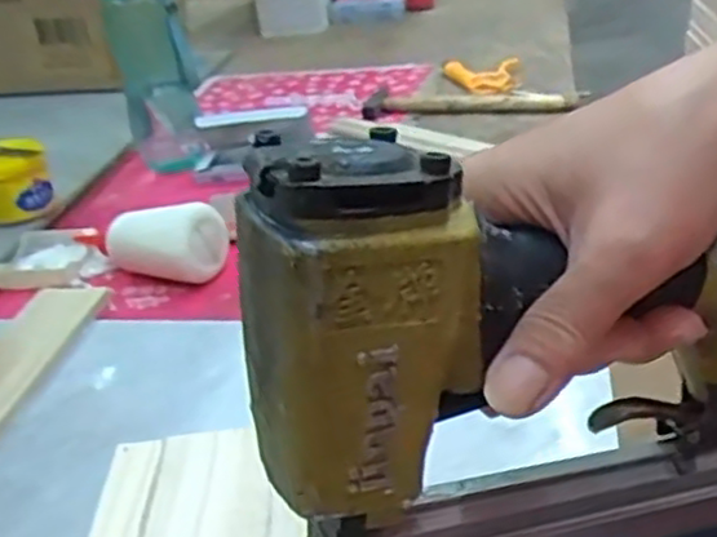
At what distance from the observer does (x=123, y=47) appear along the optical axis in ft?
2.92

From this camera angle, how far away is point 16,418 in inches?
21.00

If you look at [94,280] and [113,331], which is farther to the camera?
[94,280]

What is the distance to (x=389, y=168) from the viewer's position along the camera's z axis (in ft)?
0.72

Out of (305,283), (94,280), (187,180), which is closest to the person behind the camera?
(305,283)

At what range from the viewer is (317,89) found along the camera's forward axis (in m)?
1.14

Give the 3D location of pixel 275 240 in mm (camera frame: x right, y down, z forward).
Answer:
(-21, -7, 211)

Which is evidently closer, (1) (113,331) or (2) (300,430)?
(2) (300,430)

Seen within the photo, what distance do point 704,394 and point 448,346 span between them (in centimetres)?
13.2

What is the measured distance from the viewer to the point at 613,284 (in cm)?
23.4

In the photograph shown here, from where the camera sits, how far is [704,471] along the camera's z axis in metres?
0.32

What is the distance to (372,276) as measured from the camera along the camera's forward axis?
214mm

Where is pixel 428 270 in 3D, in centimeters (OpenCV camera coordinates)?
(1.8, 0.1, 22.0)

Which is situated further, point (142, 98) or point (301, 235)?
point (142, 98)

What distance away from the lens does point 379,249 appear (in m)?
0.21

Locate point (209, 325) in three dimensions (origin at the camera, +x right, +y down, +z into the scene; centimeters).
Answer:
(-10.6, 4.1, 60.0)

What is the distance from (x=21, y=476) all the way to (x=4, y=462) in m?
0.02

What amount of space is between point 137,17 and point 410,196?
73.0 cm

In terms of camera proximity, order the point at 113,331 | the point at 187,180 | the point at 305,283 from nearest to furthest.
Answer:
the point at 305,283, the point at 113,331, the point at 187,180

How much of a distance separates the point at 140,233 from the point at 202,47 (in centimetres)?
68.7

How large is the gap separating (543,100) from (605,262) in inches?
29.62

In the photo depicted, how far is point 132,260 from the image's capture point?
715 mm

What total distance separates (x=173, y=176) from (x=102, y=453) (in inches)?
17.98
